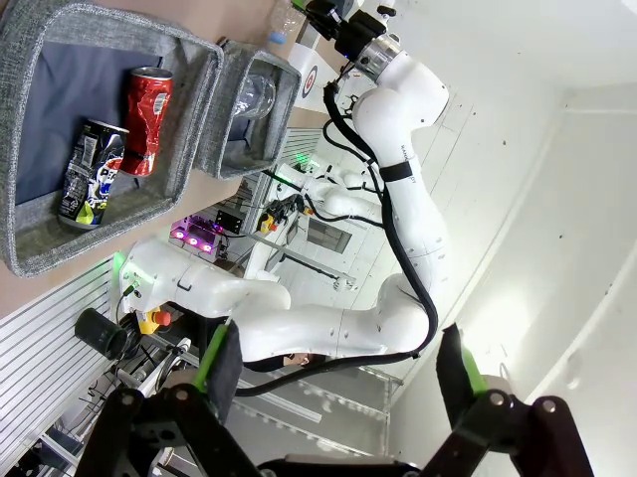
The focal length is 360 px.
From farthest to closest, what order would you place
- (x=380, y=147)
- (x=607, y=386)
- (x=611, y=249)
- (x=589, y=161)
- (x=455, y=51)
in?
(x=455, y=51)
(x=589, y=161)
(x=611, y=249)
(x=607, y=386)
(x=380, y=147)

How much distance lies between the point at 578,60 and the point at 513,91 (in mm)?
867

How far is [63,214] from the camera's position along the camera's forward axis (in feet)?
1.00

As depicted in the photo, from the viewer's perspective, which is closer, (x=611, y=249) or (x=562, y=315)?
(x=611, y=249)

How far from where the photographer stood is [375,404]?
4.05 metres

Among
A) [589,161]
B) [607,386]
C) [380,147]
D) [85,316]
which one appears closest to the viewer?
[380,147]

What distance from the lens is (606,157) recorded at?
220.2 cm

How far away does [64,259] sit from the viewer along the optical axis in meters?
0.27

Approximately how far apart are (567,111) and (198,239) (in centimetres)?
380.8

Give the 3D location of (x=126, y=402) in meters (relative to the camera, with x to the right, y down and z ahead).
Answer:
(-0.055, 0.045, 0.084)

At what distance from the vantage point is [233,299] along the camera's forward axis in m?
0.78

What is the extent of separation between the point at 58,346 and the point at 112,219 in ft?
1.49

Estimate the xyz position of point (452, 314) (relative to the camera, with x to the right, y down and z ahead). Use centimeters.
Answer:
(147.5, 81.6, 393.6)

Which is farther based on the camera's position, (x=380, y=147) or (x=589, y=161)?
(x=589, y=161)

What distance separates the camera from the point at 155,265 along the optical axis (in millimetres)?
767

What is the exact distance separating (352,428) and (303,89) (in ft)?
11.27

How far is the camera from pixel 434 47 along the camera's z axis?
312.5cm

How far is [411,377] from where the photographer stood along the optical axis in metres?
4.24

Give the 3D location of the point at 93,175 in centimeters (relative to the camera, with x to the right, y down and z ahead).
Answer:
(-23.6, -7.0, 31.3)

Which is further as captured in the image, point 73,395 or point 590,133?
point 590,133

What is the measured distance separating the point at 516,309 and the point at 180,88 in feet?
10.08

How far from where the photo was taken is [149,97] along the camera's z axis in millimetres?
343

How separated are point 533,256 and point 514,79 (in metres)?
1.82
